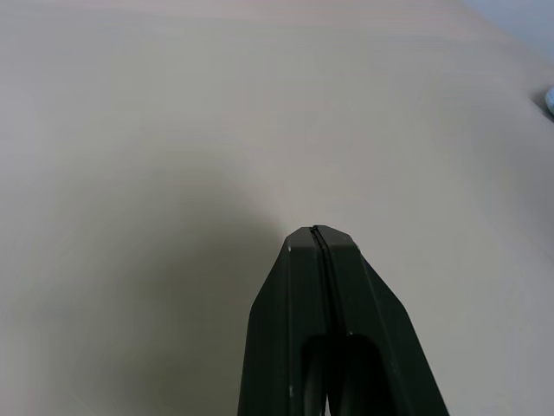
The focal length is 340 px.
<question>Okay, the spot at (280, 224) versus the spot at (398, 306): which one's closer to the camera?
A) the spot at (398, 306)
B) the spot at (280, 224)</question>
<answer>A</answer>
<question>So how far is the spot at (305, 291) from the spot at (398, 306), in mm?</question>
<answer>18 millimetres.</answer>
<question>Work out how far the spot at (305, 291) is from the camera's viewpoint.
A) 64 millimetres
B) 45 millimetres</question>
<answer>A</answer>
